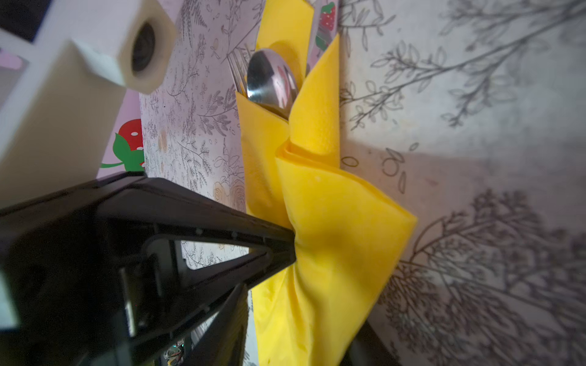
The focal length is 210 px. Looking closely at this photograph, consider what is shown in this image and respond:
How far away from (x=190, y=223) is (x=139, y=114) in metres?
0.634

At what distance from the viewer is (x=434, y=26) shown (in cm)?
6.2

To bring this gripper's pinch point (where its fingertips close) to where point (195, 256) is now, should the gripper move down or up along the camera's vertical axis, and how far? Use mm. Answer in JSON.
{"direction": "down", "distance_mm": 43}

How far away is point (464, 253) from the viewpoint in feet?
0.198

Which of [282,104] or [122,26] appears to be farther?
[282,104]

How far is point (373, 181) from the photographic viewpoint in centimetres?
8.0

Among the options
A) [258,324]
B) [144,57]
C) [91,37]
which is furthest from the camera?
[258,324]

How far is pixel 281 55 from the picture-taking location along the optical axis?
4.13 inches

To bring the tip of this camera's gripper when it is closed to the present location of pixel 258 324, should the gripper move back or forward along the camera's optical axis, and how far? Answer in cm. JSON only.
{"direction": "forward", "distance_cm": 3.9}

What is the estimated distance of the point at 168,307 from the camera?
0.090 meters

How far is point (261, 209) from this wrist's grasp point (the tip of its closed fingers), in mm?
46

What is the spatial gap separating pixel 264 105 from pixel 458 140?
0.081 m

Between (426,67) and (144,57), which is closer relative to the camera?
(426,67)

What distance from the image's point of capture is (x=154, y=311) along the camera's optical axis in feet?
0.282

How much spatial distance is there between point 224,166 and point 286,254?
4.03 inches

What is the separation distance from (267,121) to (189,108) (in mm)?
169

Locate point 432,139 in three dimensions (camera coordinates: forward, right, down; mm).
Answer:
(64, 45, -11)

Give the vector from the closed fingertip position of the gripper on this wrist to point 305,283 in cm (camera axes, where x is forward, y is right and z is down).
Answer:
(0.0, 0.8, -0.5)

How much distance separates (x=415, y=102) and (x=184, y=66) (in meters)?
0.250

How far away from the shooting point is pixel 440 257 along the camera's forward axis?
0.065 m

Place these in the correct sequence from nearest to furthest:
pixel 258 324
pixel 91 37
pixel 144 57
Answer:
pixel 91 37
pixel 144 57
pixel 258 324

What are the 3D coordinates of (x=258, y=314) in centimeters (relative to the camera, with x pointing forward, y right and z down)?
(13.3, -2.0, 8.2)

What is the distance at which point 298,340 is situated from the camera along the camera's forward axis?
97mm

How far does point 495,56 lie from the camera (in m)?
0.053

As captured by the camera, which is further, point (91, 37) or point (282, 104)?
point (282, 104)

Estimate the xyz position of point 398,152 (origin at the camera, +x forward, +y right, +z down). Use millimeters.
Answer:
(72, 38, -9)

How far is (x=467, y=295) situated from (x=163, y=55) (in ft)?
0.458
